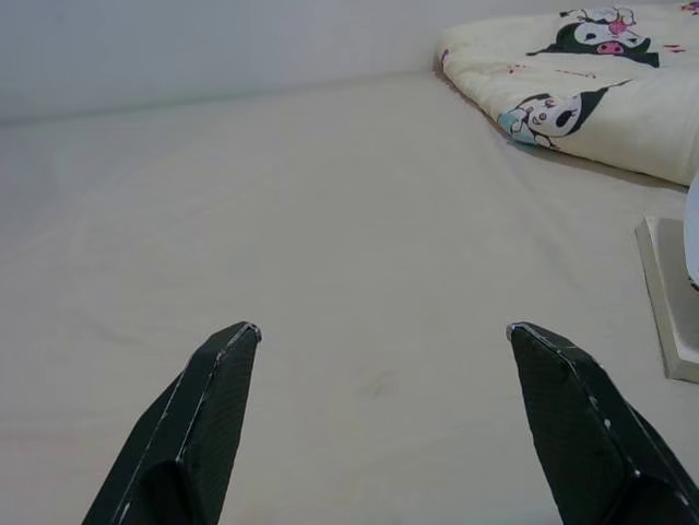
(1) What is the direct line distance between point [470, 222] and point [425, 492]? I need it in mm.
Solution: 296 millimeters
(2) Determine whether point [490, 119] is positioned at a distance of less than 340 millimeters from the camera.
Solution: no
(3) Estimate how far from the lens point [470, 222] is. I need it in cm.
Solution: 49.0 centimeters
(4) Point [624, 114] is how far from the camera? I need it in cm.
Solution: 50.8 centimeters
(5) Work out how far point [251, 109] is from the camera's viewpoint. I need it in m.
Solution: 0.838 meters
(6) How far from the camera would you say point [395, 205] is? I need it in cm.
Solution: 53.2 centimeters
